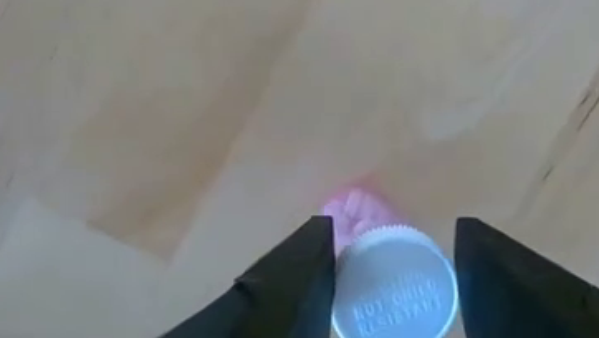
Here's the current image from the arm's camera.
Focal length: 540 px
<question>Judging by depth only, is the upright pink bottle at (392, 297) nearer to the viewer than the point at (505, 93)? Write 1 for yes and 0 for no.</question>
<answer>1</answer>
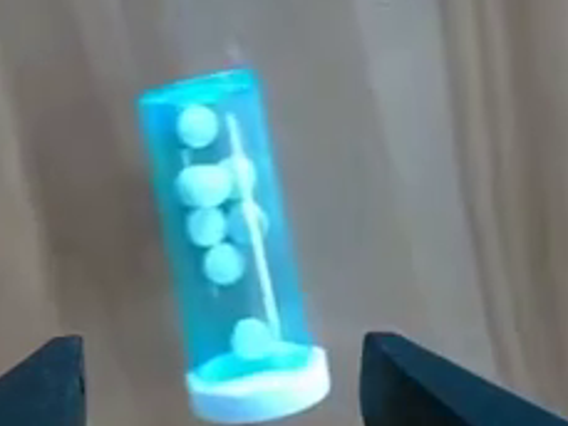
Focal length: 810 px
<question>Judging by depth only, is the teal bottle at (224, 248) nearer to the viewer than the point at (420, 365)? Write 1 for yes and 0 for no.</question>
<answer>0</answer>
